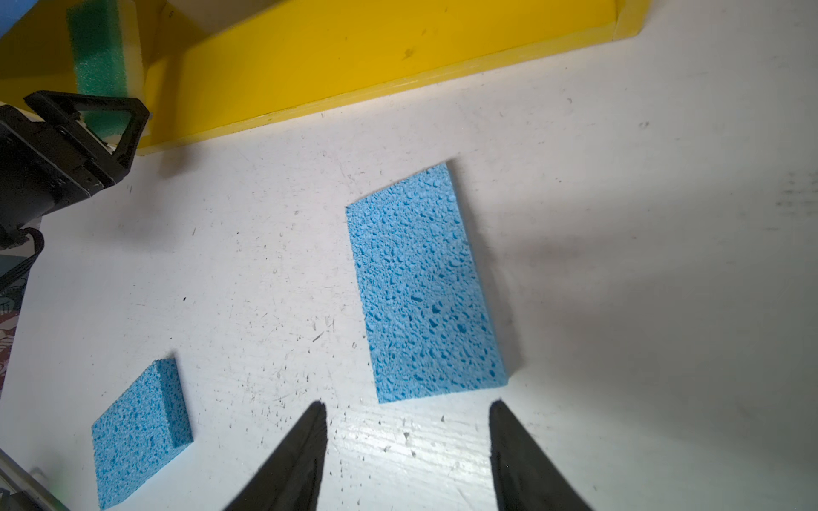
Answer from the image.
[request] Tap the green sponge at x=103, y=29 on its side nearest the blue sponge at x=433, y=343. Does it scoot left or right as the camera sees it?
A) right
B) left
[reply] B
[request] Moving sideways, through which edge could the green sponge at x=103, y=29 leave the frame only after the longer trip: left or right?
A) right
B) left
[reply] A
